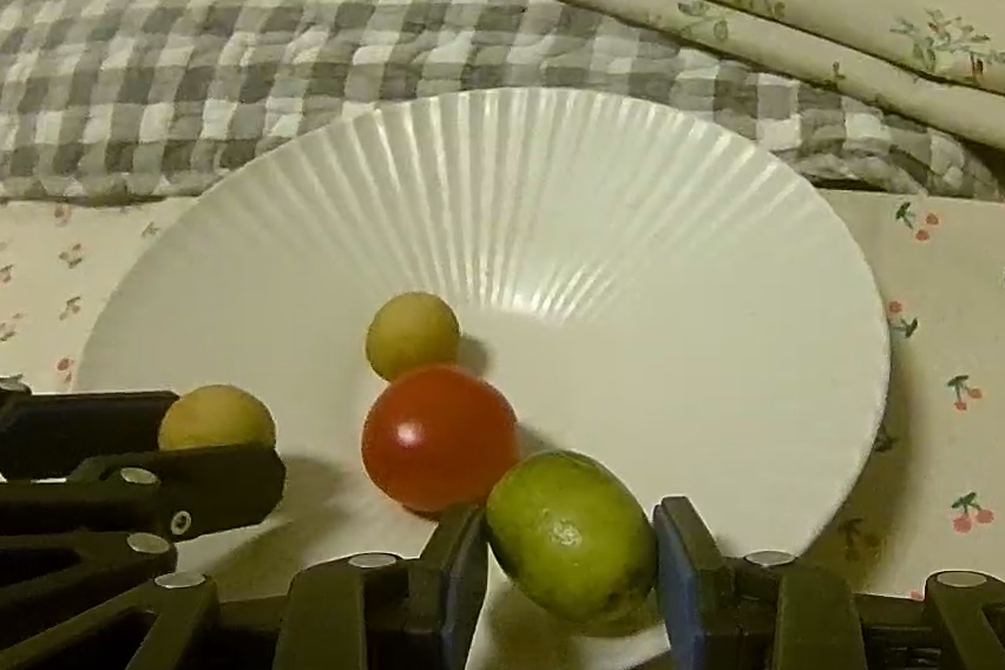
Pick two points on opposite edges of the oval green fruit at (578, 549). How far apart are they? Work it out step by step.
True size ≈ 2.3 cm
Endpoints: (526, 597), (635, 498)
Size in pixels = sqrt((635 - 526)^2 + (597 - 498)^2) = 147 px
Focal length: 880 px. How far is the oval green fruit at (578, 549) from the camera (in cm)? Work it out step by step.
Depth = focal length * true size / size in pixels = 880 * 2.3 / 147 = 13.8 cm
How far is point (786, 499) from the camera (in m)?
0.179
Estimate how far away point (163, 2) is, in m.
0.352
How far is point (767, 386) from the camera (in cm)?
21.4
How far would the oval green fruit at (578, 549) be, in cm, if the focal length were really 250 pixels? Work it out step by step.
Depth = focal length * true size / size in pixels = 250 * 2.3 / 147 = 3.9 cm
